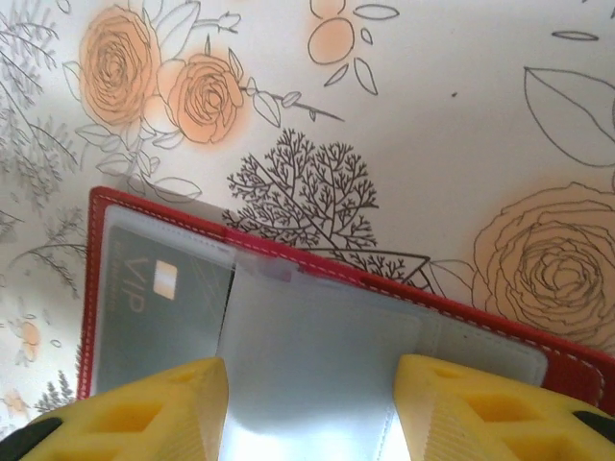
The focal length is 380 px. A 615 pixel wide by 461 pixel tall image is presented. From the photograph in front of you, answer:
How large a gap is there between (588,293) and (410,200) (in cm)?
4.2

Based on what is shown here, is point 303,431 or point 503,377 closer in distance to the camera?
point 503,377

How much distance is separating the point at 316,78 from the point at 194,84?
0.041 meters

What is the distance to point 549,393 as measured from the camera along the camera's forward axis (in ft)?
0.227

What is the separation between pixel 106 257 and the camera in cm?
12.8

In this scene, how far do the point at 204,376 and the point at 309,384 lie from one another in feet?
0.106

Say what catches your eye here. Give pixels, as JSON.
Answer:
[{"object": "empty clear sleeve", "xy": [317, 355]}]

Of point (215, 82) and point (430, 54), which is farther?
point (215, 82)

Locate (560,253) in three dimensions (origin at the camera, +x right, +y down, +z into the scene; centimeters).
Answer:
(5.3, 0.5, 7.9)

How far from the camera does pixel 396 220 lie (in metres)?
0.093

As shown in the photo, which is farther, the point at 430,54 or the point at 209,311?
the point at 209,311

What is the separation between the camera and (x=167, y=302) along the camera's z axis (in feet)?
0.388

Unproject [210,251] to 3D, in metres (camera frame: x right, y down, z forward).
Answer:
(-0.029, 0.006, 0.110)

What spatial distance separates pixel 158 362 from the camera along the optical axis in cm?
12.4

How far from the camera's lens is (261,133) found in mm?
107

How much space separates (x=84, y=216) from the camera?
0.145 meters

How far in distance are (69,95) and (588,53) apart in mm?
162

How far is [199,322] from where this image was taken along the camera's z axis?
0.373 feet
